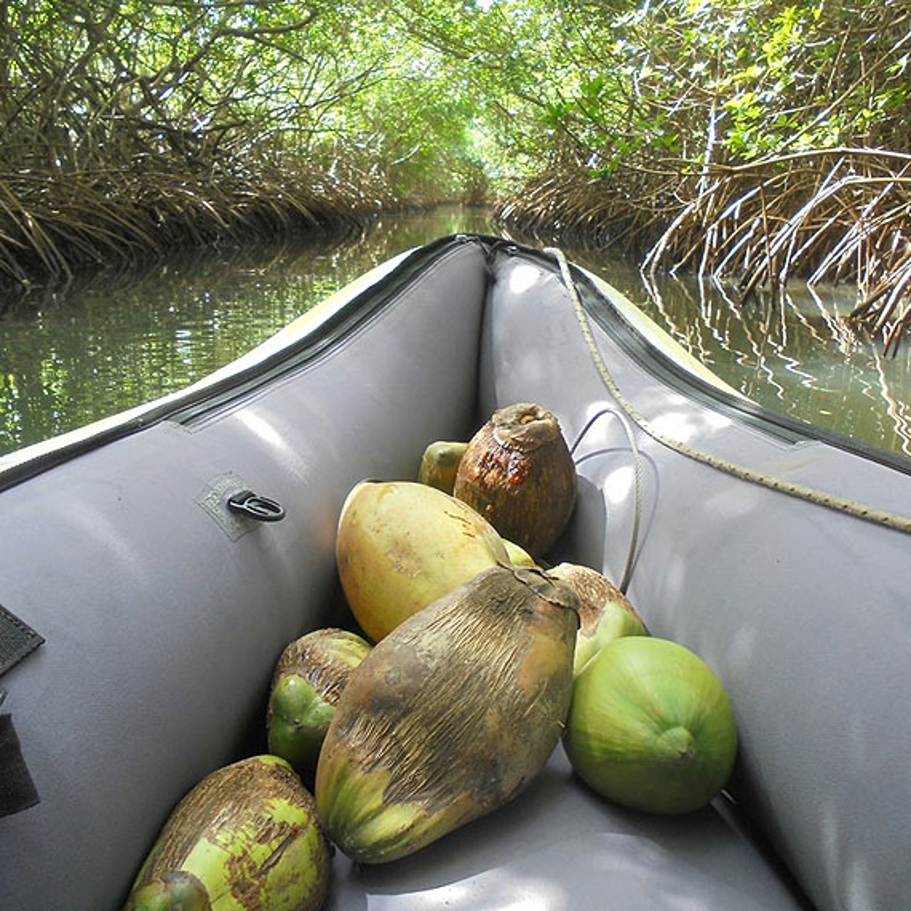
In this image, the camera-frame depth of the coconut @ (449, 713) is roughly 109 cm.
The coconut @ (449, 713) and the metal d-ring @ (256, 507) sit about 31 cm from each other.
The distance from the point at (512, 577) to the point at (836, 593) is 27 cm.
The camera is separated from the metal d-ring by 129 cm.
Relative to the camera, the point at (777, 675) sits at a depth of 113 cm.
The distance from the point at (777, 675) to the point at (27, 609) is 60 cm.
